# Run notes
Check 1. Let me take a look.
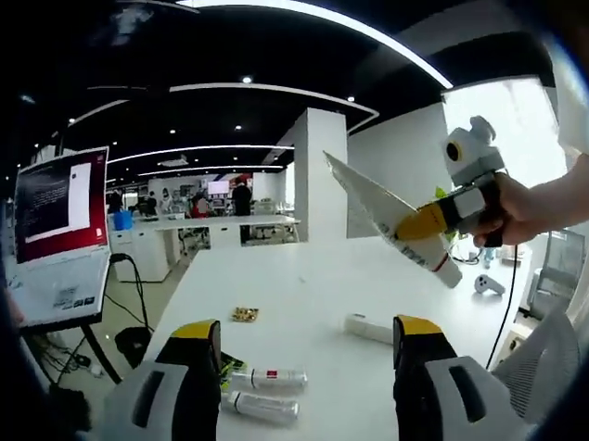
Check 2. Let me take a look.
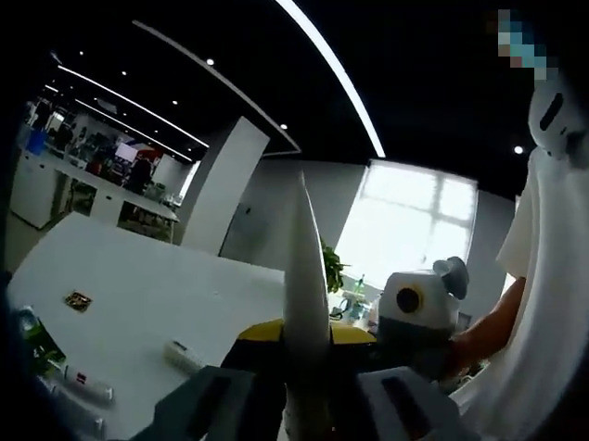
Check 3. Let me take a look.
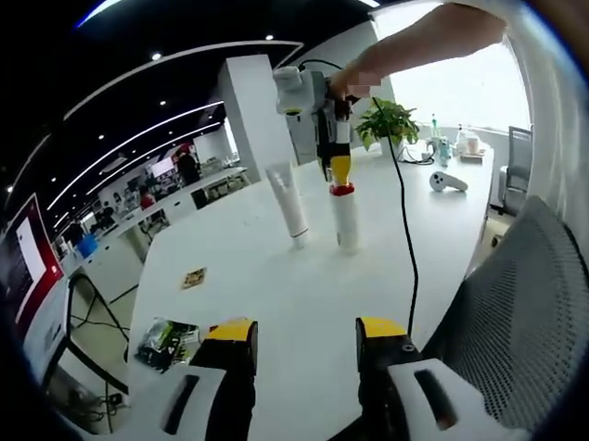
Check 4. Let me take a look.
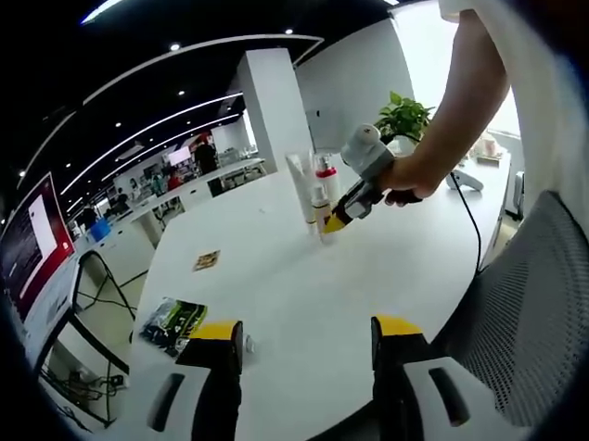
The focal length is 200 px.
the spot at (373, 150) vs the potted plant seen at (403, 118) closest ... spot at (373, 150)
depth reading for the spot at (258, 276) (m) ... 0.34
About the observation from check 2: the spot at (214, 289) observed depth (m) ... 0.71
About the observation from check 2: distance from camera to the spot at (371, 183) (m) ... 2.75
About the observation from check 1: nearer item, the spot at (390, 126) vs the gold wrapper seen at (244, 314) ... gold wrapper seen at (244, 314)
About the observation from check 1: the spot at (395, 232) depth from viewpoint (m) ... 0.16
